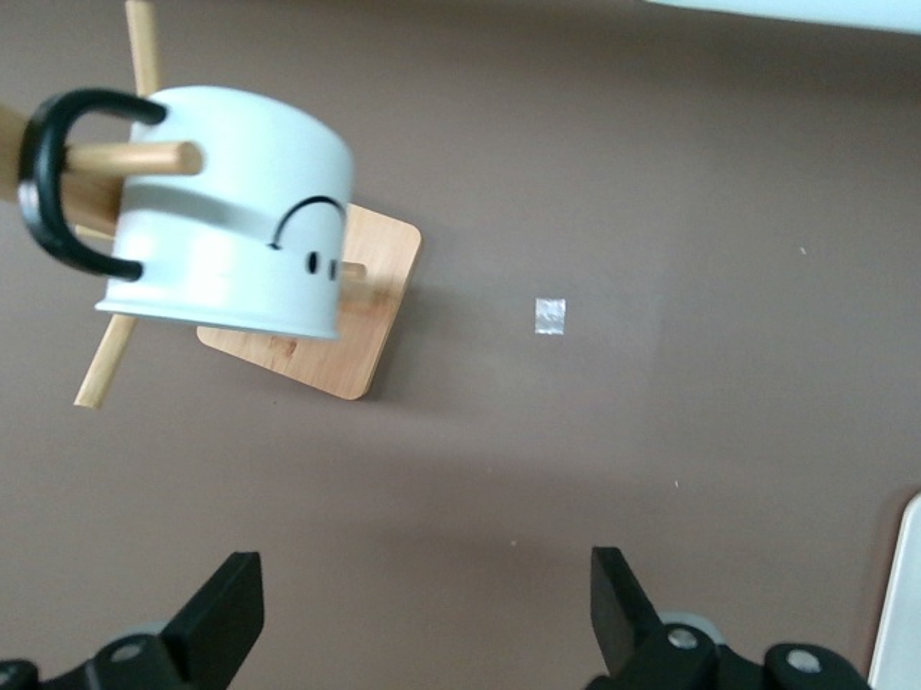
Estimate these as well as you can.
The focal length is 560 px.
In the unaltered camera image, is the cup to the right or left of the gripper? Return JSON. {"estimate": "left"}
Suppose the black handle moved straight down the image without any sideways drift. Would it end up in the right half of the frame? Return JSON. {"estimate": "no"}
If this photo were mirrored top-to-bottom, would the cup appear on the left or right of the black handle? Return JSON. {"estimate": "right"}
